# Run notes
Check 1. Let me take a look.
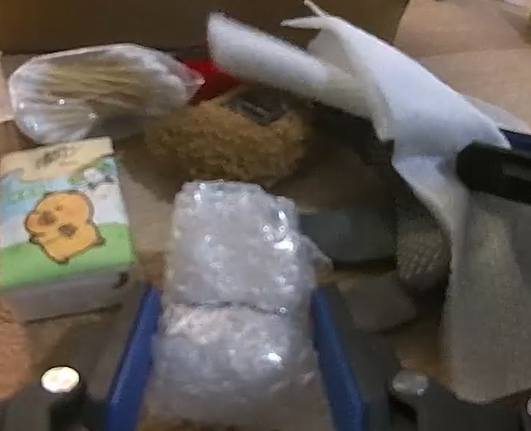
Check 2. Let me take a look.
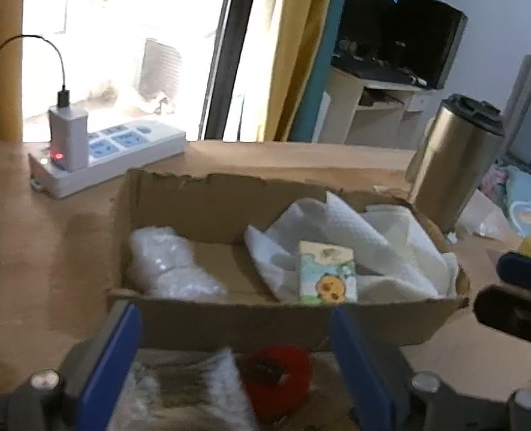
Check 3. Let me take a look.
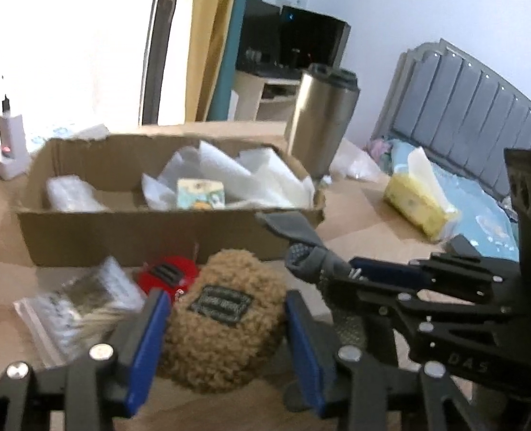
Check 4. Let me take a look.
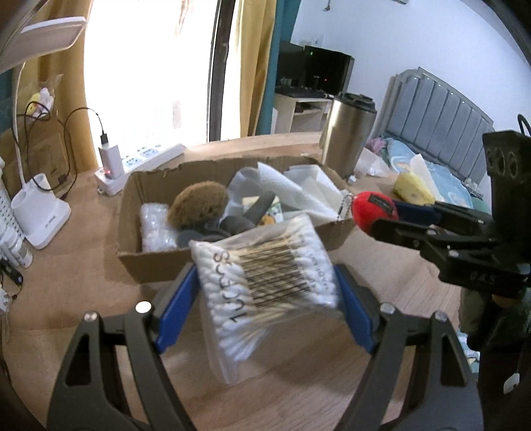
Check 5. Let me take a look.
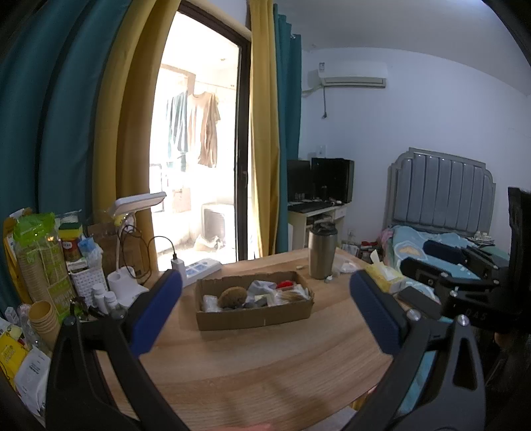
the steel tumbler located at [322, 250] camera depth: 22.5 in
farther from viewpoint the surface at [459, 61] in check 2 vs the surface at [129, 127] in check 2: the surface at [459, 61] in check 2
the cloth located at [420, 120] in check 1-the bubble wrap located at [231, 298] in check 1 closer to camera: the bubble wrap
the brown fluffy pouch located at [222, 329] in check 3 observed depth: 4.1 in
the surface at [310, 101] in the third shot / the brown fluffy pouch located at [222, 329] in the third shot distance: 13.9 in
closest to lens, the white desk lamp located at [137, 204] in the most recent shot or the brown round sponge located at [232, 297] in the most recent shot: the white desk lamp
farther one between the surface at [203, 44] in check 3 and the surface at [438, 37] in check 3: the surface at [438, 37] in check 3
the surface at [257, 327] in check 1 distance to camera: 4.5 in
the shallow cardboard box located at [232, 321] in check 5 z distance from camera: 15.1 in
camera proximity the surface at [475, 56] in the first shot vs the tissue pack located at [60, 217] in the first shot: the tissue pack located at [60, 217] in the first shot
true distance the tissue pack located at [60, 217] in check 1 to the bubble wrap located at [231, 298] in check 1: 2.6 in
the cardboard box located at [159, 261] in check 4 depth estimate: 6.2 in
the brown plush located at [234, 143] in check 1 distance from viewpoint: 6.7 in
